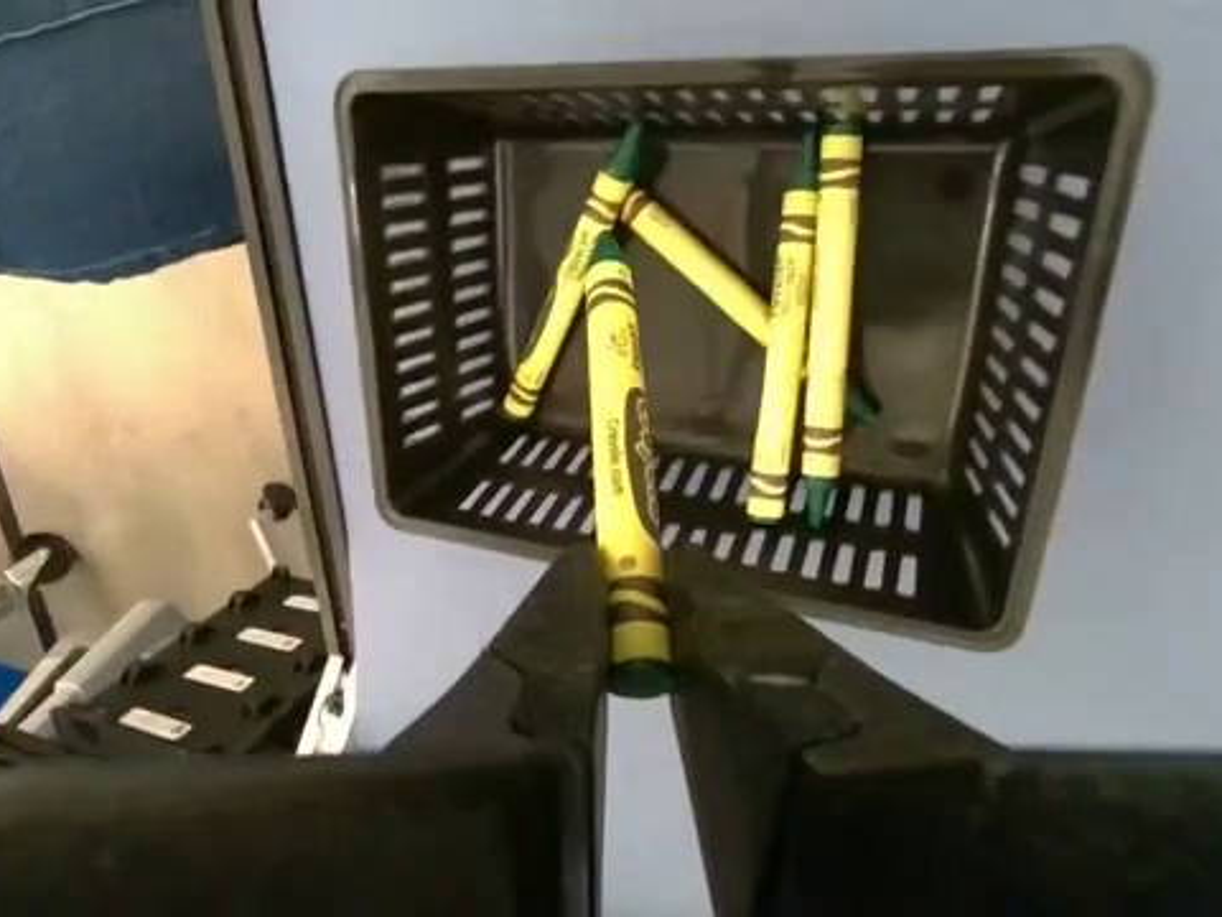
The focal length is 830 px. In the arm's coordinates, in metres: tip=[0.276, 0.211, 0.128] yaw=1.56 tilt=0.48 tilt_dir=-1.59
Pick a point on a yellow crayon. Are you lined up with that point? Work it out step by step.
Yellow crayon: at (622, 459)
Going straight down, the gripper lands at: (799, 401)
Gap right in the image ~ -0.006 m
Gap up in the image ~ 0.015 m, ignoring height (the point only appears below the landing spot because of the viewpoint)
Image right, in the arm's axes = (cos(yaw), sin(yaw)) = (cos(1.56), sin(1.56)) = (0.011, 1.000)
Image up, in the arm's axes = (-sin(yaw), cos(yaw)) = (-1.000, 0.011)
Move = gap right * image right + gap up * image up = -0.006 * (0.011, 1.000) + 0.015 * (-1.000, 0.011) = (-0.015, -0.006) m
New position = tip + move = (0.276, 0.211) + (-0.015, -0.006) = (0.261, 0.205) m
Distance to move = sqrt((-0.015)**2 + (-0.006)**2) = 0.016 m
Lined up (within 0.02 m)? 0.016 < 0.02, so yes
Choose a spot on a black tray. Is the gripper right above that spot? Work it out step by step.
Black tray: at (1067, 306)
Going straight down, the gripper lands at: (799, 401)
Gap right in the image ~ 0.049 m
Gap up in the image ~ 0.030 m
Image right, in the arm's axes = (cos(yaw), sin(yaw)) = (cos(1.56), sin(1.56)) = (0.011, 1.000)
Image up, in the arm's axes = (-sin(yaw), cos(yaw)) = (-1.000, 0.011)
Move = gap right * image right + gap up * image up = 0.049 * (0.011, 1.000) + 0.030 * (-1.000, 0.011) = (-0.029, 0.049) m
New position = tip + move = (0.276, 0.211) + (-0.029, 0.049) = (0.247, 0.260) m
Distance to move = sqrt((-0.029)**2 + 0.049**2) = 0.057 m
Lined up (within 0.02 m)? 0.057 >= 0.02, so no
